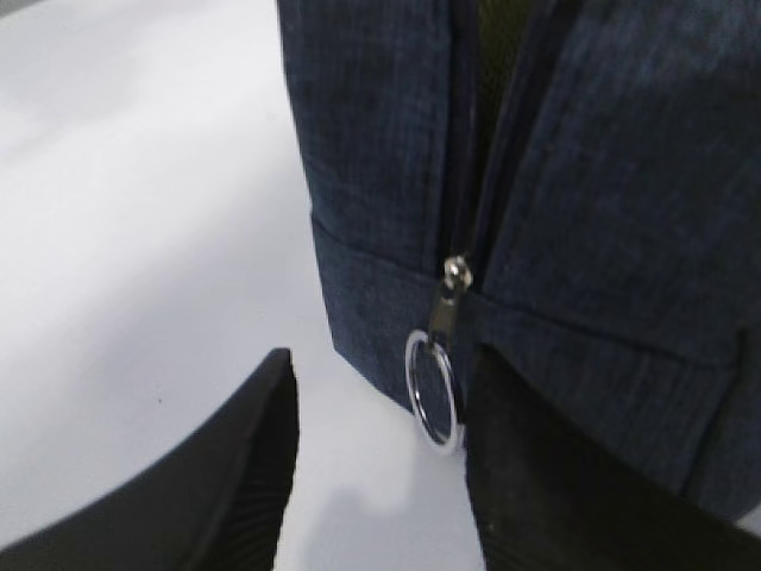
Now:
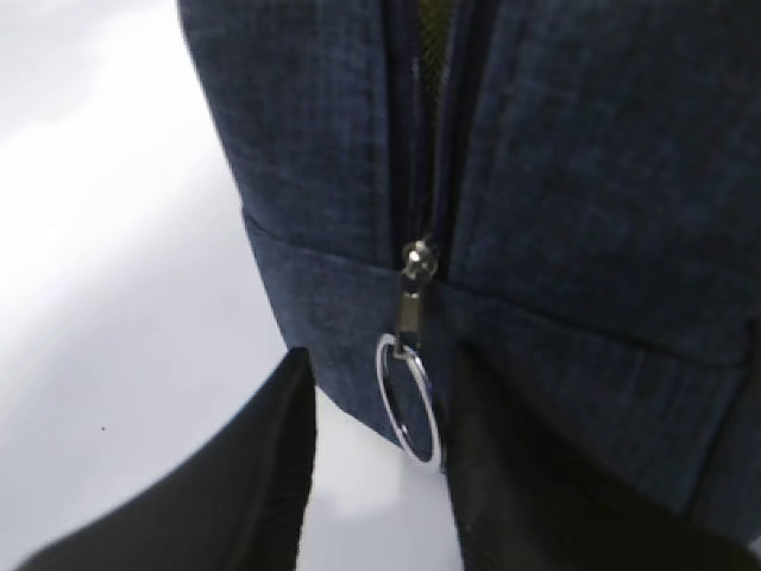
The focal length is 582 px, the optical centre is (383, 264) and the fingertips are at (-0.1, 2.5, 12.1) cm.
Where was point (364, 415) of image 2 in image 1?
[397, 397]
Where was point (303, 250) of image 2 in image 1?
[360, 253]
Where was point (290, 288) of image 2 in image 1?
[345, 283]
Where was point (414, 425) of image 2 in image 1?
[434, 413]
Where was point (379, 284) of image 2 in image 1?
[421, 289]
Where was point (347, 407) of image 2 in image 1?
[383, 388]
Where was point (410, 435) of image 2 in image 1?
[430, 422]
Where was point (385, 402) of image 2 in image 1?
[410, 391]
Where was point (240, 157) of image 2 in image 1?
[317, 173]
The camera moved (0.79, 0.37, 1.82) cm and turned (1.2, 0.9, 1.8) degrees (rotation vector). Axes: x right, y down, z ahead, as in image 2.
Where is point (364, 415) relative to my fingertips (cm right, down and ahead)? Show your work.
In image 1: (397, 397)
Lens distortion: small
With the camera's turn undone = (397, 397) rotated by (-1.2, -0.9, -1.8) degrees = (392, 409)
Parallax in x = 392 − 364 = 28 px
Pixels from centre = 392 − 383 = 9 px
Depth = (focal length × move right − pixels from centre × move ahead) ÷ parallax = (582 × 0.79 − 9 × 1.82) ÷ 28 = (459.78 − 16.38) ÷ 28 = 443.4 ÷ 28 = 15.8 cm
Right of the camera = (x − centre x) × depth ÷ focal length = (364 − 383) × 15.8 ÷ 582 = -0.5 cm
Down from the camera = (y − centre y) × depth ÷ focal length = (415 − 264) × 15.8 ÷ 582 = 4.1 cm
From the fingertips = (right, down, depth) − fingertips = (-0.5, 4.1, 15.8) − (-0.1, 2.5, 12.1) = (-0.4, 1.6, 3.7) cm
Between the fingers? no
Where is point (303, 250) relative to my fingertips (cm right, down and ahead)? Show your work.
In image 1: (360, 253)
Lens distortion: small
With the camera's turn undone = (360, 253) rotated by (-1.2, -0.9, -1.8) degrees = (351, 266)
Parallax in x = 351 − 303 = 48 px
Pixels from centre = 351 − 383 = -32 px
Depth = (focal length × move right − pixels from centre × move ahead) ÷ parallax = (582 × 0.79 − (-32) × 1.82) ÷ 48 = (459.78 − (-58.24)) ÷ 48 = 518.02 ÷ 48 = 10.8 cm
Right of the camera = (x − centre x) × depth ÷ focal length = (303 − 383) × 10.8 ÷ 582 = -1.5 cm
Down from the camera = (y − centre y) × depth ÷ focal length = (250 − 264) × 10.8 ÷ 582 = -0.3 cm
From the fingertips = (right, down, depth) − fingertips = (-1.5, -0.3, 10.8) − (-0.1, 2.5, 12.1) = (-1.4, -2.8, -1.3) cm
Between the fingers? no
